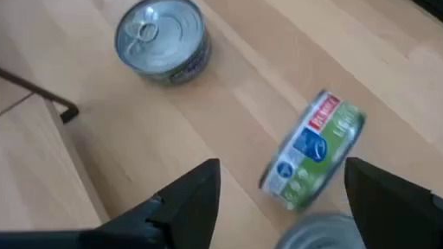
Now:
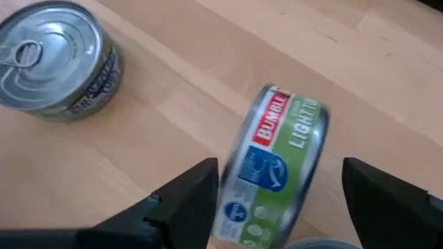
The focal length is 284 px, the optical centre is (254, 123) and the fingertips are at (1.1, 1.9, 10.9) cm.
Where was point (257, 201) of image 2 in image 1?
[302, 165]
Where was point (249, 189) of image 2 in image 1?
[298, 156]
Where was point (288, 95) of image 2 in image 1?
[339, 100]
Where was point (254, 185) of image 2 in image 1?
[302, 154]
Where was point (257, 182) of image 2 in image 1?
[305, 153]
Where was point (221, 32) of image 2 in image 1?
[294, 40]
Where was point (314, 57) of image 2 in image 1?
[366, 74]
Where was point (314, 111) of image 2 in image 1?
[355, 115]
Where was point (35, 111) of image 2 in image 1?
[146, 74]
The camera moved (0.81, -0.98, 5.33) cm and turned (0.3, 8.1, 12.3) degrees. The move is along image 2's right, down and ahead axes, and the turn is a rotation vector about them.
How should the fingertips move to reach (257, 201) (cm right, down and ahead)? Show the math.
Same point in image 1: (302, 165)
Lens distortion: small
Corrected for the turn = (302, 165) rotated by (-0.3, -8.1, -12.3) degrees = (270, 159)
Disparity in y = 159 - 201 = -42 px
Pixels from centre = 159 - 123 = 36 px
Depth = (focal length × move down - pixels from centre × move ahead) / disparity = (284 × (-0.98) - 36 × 5.33) / (-42) = (-278.32 - 191.88) / (-42) = -470.2 / (-42) = 11.2 cm
Right of the camera = (x - centre x) × depth / focal length = (257 - 254) × 11.2 / 284 = 0.1 cm
Down from the camera = (y - centre y) × depth / focal length = (201 - 123) × 11.2 / 284 = 3.1 cm
From the fingertips = (right, down, depth) - fingertips = (0.1, 3.1, 11.2) - (1.1, 1.9, 10.9) = (-1.0, 1.2, 0.3) cm
If I closed now, would that point be between the fingertips? maybe
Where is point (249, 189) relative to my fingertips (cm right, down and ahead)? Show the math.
Same point in image 1: (298, 156)
Lens distortion: small
Corrected for the turn = (298, 156) rotated by (-0.3, -8.1, -12.3) degrees = (264, 151)
Disparity in y = 151 - 189 = -38 px
Pixels from centre = 151 - 123 = 28 px
Depth = (focal length × move down - pixels from centre × move ahead) / disparity = (284 × (-0.98) - 28 × 5.33) / (-38) = (-278.32 - 149.24) / (-38) = -427.56 / (-38) = 11.3 cm
Right of the camera = (x - centre x) × depth / focal length = (249 - 254) × 11.3 / 284 = -0.2 cm
Down from the camera = (y - centre y) × depth / focal length = (189 - 123) × 11.3 / 284 = 2.6 cm
From the fingertips = (right, down, depth) - fingertips = (-0.2, 2.6, 11.3) - (1.1, 1.9, 10.9) = (-1.3, 0.7, 0.4) cm
If I closed now, would that point be between the fingertips? yes
